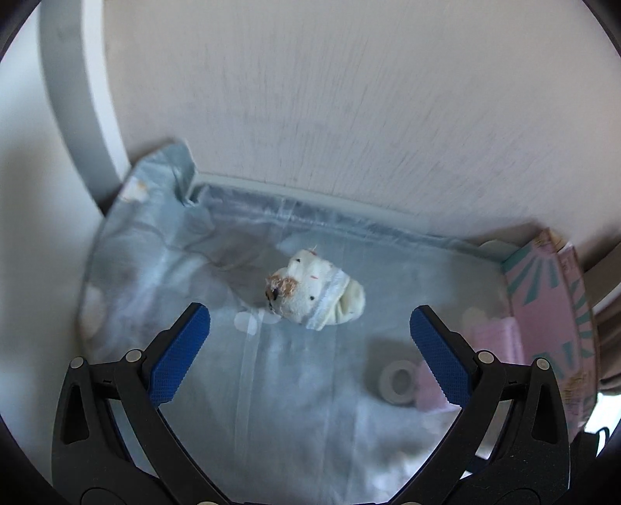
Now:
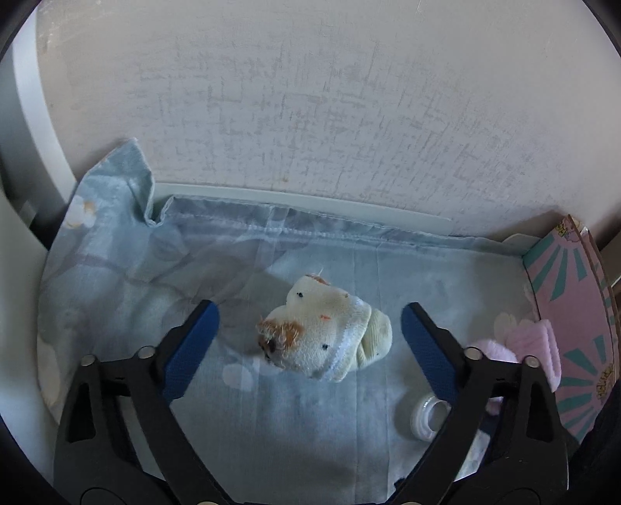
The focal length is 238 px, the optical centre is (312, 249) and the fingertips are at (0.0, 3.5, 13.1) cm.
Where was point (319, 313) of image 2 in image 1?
[310, 274]
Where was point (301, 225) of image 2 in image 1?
[305, 214]
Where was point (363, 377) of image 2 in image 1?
[341, 334]
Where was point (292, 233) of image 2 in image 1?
[297, 220]
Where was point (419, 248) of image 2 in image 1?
[400, 242]
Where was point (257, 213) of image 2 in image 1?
[272, 203]
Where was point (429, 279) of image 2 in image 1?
[406, 269]
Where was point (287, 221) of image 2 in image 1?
[294, 211]
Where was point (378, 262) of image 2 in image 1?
[364, 249]
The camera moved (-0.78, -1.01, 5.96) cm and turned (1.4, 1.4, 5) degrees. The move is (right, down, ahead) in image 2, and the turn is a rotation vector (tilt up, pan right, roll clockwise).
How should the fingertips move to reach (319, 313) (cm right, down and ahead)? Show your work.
Same point in image 1: (310, 274)
Lens distortion: small
Without the rotation = (310, 274) rotated by (-1.4, -1.4, -5) degrees = (307, 280)
Parallax in y = 280 - 313 = -33 px
Pixels from centre = 280 - 249 = 31 px
Depth = (focal length * move down - pixels from centre * move ahead) / parallax = (238 * (-1.01) - 31 * 5.96) / (-33) = (-240.38 - 184.76) / (-33) = -425.14 / (-33) = 12.9 cm
Right of the camera = (x - centre x) * depth / focal length = (319 - 312) * 12.9 / 238 = 0.4 cm
Down from the camera = (y - centre y) * depth / focal length = (313 - 249) * 12.9 / 238 = 3.5 cm
From the fingertips = (right, down, depth) - fingertips = (0.4, 3.5, 12.9) - (0.0, 3.5, 13.1) = (0.4, 0.0, -0.2) cm
Would closing now pinch that exact spot? yes
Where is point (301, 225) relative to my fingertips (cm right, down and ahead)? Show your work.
Same point in image 1: (305, 214)
Lens distortion: small
Without the rotation = (305, 214) rotated by (-1.4, -1.4, -5) degrees = (296, 221)
Parallax in x = 296 - 301 = -5 px, too small to triangulate
Estimated depth: about 20.4 cm
Right of the camera = (x - centre x) * depth / focal length = (301 - 312) * 20.4 / 238 = -0.9 cm
Down from the camera = (y - centre y) * depth / focal length = (225 - 249) * 20.4 / 238 = -2.1 cm
From the fingertips = (right, down, depth) - fingertips = (-0.9, -2.1, 20.4) - (0.0, 3.5, 13.1) = (-0.9, -5.6, 7.3) cm
Would closing now pinch that exact spot? no
